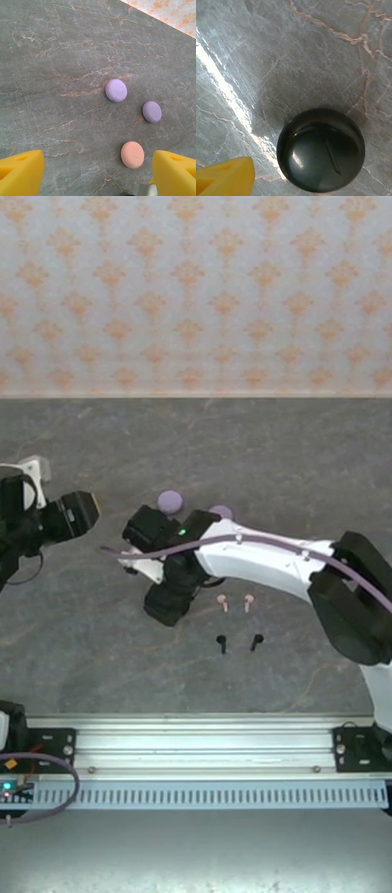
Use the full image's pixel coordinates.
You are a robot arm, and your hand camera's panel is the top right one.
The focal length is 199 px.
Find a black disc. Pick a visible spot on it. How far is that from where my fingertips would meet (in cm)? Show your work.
Where the fingertips would meet: pixel (323, 166), depth ≈ 9.3 cm
Black disc: pixel (320, 150), depth ≈ 10.6 cm
Ahead = object depth - fingertip depth = 10.6 - 9.3 = 1.3 cm
Right of the fingertips ≈ -0.1 cm
Down from the fingertips ≈ -0.4 cm
Distance = √(ahead² + right² + down²) = √(1.3² + (-0.1)² + (-0.4)²) = 1.4 cm
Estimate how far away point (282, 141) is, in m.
0.107
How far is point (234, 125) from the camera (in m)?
0.119
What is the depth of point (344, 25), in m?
0.107
